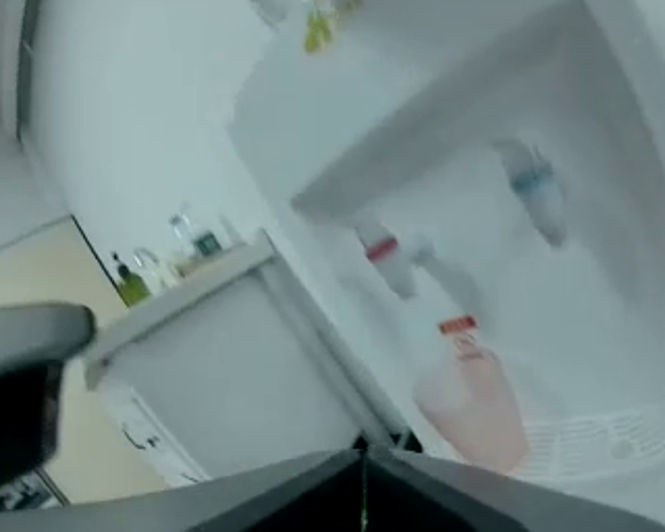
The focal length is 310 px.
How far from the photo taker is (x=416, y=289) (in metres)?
0.262

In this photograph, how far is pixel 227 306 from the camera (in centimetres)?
73.6

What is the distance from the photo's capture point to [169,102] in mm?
842

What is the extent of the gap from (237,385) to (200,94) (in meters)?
0.741

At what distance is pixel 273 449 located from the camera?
0.674 metres

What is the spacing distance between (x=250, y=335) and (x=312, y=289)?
195 millimetres

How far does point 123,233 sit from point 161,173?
0.553 meters

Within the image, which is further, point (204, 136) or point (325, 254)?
point (204, 136)

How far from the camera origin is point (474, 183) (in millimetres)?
201

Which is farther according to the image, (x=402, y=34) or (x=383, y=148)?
(x=383, y=148)

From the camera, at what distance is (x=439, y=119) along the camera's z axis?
0.193 meters

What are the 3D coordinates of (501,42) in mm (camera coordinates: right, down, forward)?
(91, -128, 142)

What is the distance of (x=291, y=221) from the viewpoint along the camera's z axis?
28.5cm

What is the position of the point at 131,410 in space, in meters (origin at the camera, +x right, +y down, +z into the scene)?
(-0.447, 0.307, 0.596)

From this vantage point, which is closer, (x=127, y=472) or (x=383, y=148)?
(x=383, y=148)

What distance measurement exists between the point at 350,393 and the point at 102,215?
1.463 meters

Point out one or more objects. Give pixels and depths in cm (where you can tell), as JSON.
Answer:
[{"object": "red tap", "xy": [385, 254]}, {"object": "blue tap", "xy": [530, 192], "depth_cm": 17.7}, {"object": "cup", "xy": [479, 395]}]

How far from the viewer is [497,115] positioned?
0.173 m
